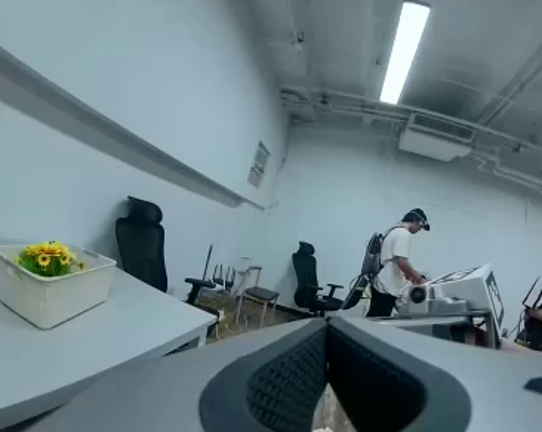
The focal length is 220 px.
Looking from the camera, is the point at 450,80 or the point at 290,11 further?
the point at 450,80

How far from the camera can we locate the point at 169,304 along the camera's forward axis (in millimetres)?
883

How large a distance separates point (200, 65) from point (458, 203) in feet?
12.41

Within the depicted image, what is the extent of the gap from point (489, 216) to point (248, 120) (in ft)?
12.76

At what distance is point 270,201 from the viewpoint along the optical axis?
3.55m

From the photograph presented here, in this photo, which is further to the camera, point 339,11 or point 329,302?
point 329,302

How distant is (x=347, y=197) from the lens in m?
3.25

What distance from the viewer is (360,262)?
10.030ft

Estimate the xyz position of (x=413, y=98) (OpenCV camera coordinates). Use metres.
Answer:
(1.852, -1.630, 2.381)

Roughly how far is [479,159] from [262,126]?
10.480 ft

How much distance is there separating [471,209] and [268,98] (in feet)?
11.46

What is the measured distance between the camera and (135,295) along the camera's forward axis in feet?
2.83

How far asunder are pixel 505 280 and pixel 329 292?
9.791 ft

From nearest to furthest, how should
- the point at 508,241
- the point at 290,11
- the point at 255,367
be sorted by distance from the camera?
the point at 255,367
the point at 290,11
the point at 508,241

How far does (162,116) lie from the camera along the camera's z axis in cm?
138.7

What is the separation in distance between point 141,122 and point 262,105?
1680 millimetres

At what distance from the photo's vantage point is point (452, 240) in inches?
105.28

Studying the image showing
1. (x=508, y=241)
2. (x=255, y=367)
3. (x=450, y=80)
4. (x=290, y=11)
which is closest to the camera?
(x=255, y=367)

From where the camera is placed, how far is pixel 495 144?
85.84 inches

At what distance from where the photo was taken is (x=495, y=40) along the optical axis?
108.4 centimetres

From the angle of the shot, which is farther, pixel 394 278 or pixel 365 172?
pixel 365 172

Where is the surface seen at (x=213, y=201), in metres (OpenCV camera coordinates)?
(-0.623, -0.152, 2.474)

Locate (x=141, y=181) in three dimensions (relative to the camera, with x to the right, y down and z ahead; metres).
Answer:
(-0.927, -0.240, 1.544)
